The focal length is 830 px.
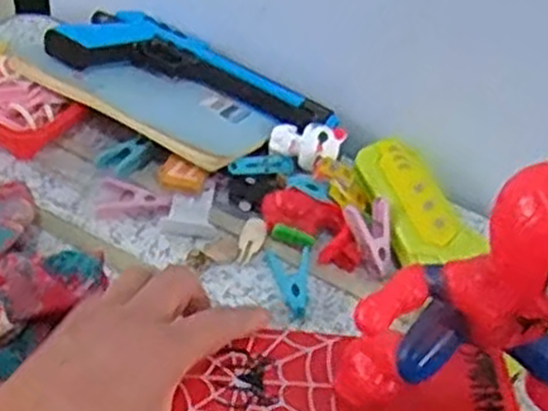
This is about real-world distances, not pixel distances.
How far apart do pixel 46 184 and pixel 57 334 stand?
0.701 ft

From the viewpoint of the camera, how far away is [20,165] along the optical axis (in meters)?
0.606

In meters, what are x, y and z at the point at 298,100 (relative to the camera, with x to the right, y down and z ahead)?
(0.018, -0.081, 0.654)

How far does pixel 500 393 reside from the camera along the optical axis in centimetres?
45.0

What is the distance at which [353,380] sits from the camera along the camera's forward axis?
0.434 metres

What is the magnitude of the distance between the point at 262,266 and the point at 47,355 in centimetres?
20.3

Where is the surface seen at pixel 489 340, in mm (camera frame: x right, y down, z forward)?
(96, 61, 385)

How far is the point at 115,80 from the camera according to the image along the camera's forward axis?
63.8 cm

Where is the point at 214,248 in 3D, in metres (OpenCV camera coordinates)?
(-0.041, 0.030, 0.576)

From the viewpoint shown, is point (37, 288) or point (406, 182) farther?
point (406, 182)

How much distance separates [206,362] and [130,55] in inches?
12.15

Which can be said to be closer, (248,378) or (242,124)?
(248,378)

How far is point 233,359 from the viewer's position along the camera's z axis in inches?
17.59

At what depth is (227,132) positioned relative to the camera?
641mm

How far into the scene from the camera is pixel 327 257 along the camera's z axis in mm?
571

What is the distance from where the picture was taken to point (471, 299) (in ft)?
1.261

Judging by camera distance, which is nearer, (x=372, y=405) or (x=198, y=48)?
(x=372, y=405)

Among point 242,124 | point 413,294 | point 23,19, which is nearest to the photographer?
point 413,294

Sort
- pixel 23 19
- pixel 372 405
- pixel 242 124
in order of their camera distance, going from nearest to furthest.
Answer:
1. pixel 372 405
2. pixel 242 124
3. pixel 23 19

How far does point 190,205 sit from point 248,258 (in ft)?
0.183

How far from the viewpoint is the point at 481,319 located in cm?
38.3

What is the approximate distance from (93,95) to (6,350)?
0.808 ft

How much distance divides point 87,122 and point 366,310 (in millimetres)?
341
